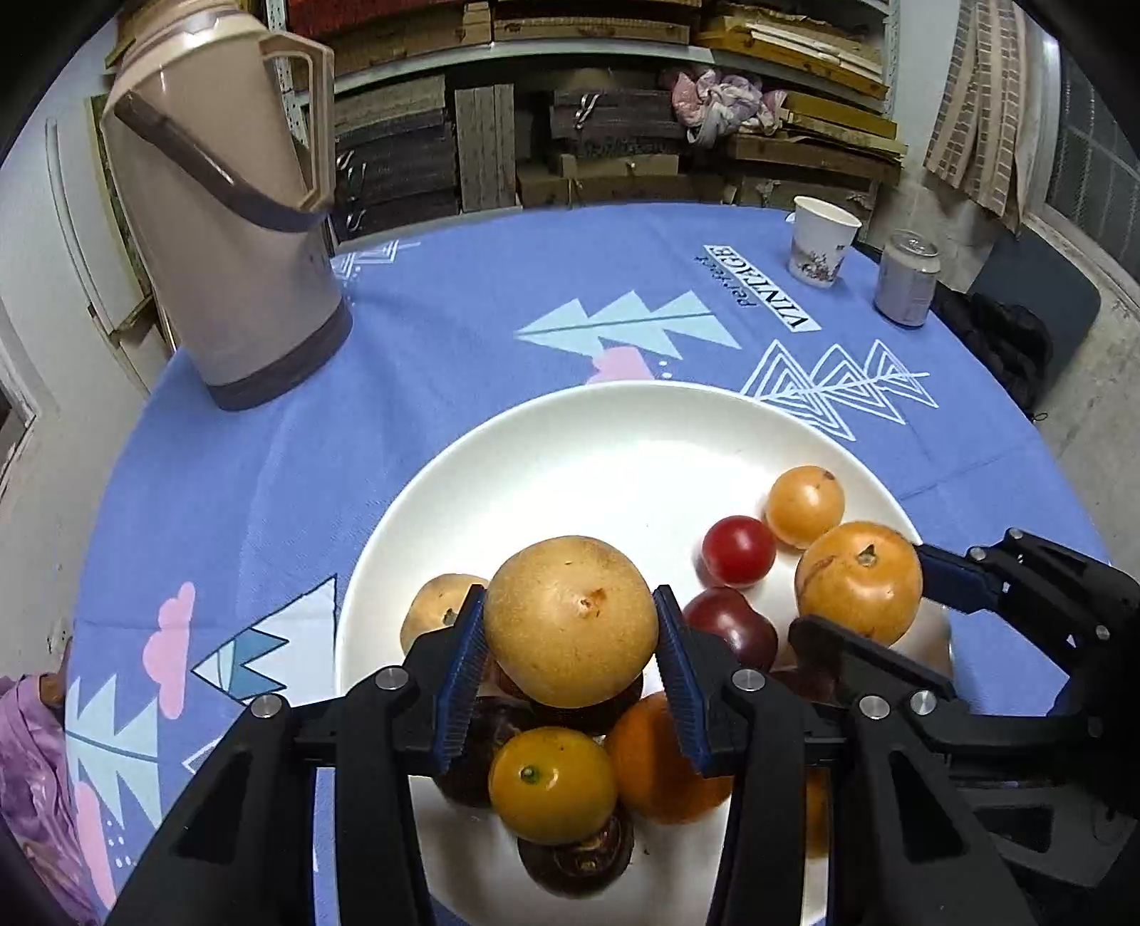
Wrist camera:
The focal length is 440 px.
Question: Reading this image like a line of English text, which would you reach first, the dark brown fruit @ (x=603, y=856) or the beige thermos jug?
[A] the dark brown fruit
[B] the beige thermos jug
Answer: [B] the beige thermos jug

Question: If this photo were printed and then turned round through a full circle, which side would the beige thermos jug be on, right or left?
[A] left
[B] right
Answer: [A] left

Question: Which would a lidar pulse from the camera bounce back from sooner: the beige thermos jug or the dark brown fruit @ (x=603, y=856)?
[A] the dark brown fruit
[B] the beige thermos jug
Answer: [A] the dark brown fruit

Question: Lowering the maximum range of a depth filter until one of the beige thermos jug or the dark brown fruit @ (x=603, y=856) is dropped, which goes first?
[A] the dark brown fruit
[B] the beige thermos jug
Answer: [B] the beige thermos jug

Question: Cropping slivers off the image's lower edge, which object is lost sooner, the dark brown fruit @ (x=603, y=856) or the beige thermos jug?
[A] the dark brown fruit
[B] the beige thermos jug
Answer: [A] the dark brown fruit

